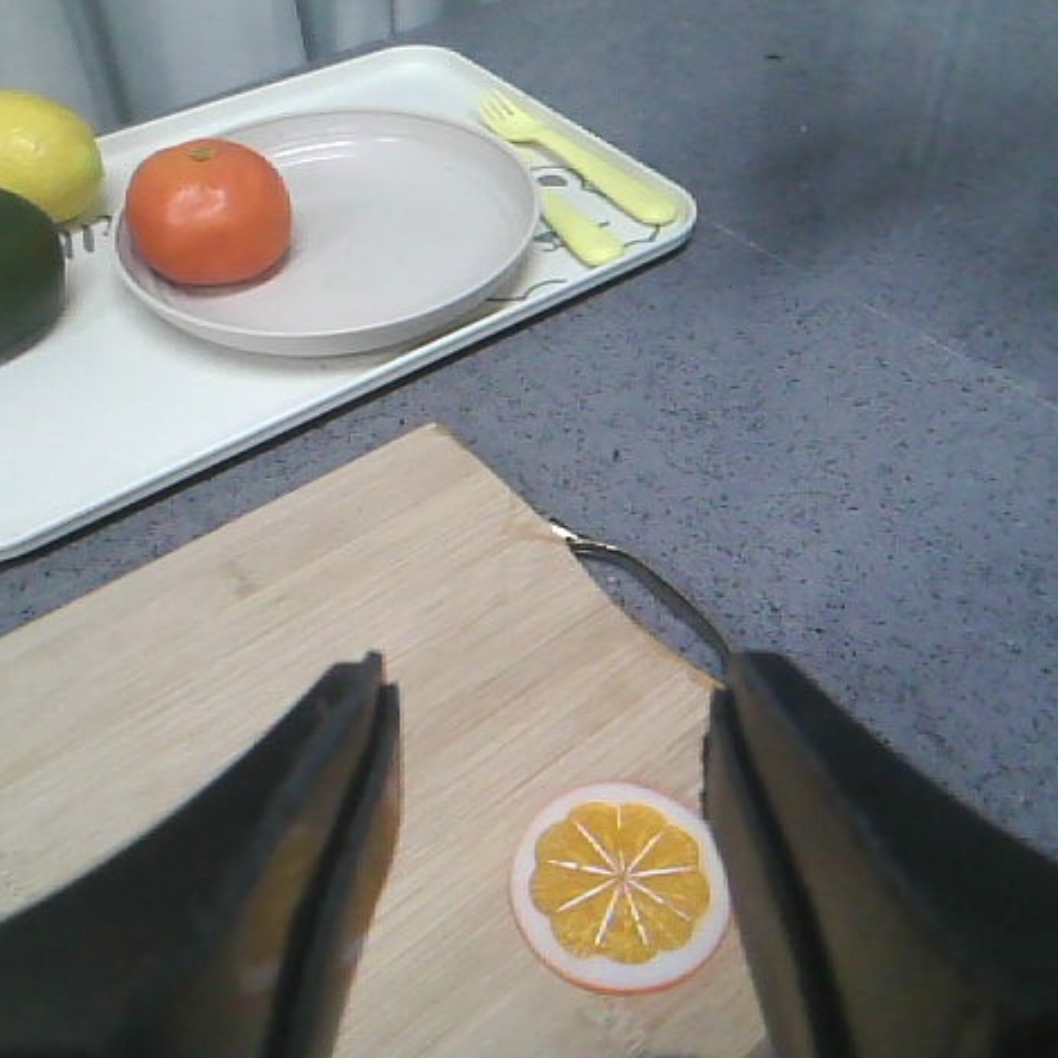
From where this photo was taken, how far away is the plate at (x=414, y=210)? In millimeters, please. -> 568 mm
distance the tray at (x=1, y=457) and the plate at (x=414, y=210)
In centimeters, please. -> 23.4 cm
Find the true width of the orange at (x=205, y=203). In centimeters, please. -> 7.0 cm
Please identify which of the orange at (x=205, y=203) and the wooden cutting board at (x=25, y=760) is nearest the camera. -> the wooden cutting board
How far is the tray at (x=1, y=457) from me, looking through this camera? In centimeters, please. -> 43.7 cm
